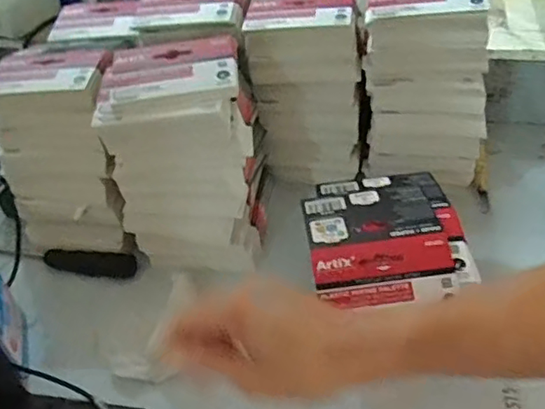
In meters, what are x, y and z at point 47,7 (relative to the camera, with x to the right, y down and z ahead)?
(-0.302, -0.265, 0.747)

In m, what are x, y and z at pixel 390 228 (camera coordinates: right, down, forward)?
(0.089, 0.018, 0.417)

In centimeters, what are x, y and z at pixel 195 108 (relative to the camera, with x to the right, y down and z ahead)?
(-5.9, -7.4, 42.9)

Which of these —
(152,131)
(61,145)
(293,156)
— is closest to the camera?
(152,131)

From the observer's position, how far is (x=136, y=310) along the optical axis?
0.476m

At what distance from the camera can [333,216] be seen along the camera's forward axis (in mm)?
436

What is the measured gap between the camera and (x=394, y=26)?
0.479 m

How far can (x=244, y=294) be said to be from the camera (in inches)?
12.15

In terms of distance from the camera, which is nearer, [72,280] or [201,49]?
[201,49]

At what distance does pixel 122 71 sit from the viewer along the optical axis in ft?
1.475

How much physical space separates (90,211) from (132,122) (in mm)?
113

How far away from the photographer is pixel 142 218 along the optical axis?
487 millimetres

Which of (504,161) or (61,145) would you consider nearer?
(61,145)

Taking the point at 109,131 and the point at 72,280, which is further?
the point at 72,280

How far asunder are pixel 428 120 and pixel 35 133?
353 mm

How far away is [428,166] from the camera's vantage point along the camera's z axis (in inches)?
21.80

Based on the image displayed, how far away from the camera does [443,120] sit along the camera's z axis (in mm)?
519

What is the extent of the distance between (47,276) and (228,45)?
270 mm

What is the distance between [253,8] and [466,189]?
0.915ft

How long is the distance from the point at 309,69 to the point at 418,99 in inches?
4.14

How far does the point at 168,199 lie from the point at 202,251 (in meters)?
0.059

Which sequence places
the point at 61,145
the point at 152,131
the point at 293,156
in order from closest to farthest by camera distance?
the point at 152,131
the point at 61,145
the point at 293,156

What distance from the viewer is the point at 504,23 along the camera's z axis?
690 millimetres
